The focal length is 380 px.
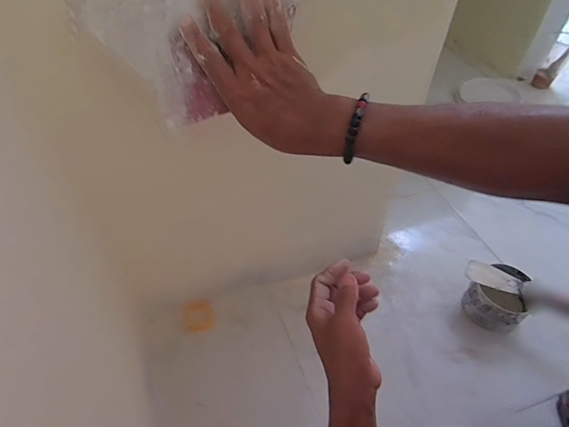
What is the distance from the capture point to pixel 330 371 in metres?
0.379

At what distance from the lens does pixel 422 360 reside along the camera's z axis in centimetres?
70.1

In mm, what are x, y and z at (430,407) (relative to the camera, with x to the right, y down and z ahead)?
(244, 324, 660)

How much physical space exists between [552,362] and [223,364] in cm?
59.0

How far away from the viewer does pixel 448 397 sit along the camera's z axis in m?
0.662

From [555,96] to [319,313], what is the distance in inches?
49.81

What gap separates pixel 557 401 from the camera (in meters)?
0.653

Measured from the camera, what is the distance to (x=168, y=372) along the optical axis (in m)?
0.634

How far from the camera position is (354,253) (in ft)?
2.714

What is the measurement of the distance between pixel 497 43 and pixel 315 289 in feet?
4.069

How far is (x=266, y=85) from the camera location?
332mm

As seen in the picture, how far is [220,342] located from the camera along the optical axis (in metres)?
0.708

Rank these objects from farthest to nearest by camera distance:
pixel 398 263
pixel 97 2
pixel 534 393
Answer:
pixel 398 263
pixel 534 393
pixel 97 2

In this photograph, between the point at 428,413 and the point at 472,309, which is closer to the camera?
the point at 428,413

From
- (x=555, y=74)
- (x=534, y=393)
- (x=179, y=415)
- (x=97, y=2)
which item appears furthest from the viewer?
(x=555, y=74)

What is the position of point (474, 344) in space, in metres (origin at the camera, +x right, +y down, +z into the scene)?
(0.347, 0.241, 0.728)

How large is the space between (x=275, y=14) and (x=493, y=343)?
0.701 meters

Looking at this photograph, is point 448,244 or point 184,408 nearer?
point 184,408

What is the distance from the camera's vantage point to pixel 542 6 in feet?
3.826

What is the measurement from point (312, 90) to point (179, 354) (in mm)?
522

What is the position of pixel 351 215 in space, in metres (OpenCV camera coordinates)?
(0.142, 0.005, 0.832)

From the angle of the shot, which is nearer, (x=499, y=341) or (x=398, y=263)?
(x=499, y=341)

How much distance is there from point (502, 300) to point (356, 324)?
17.78 inches
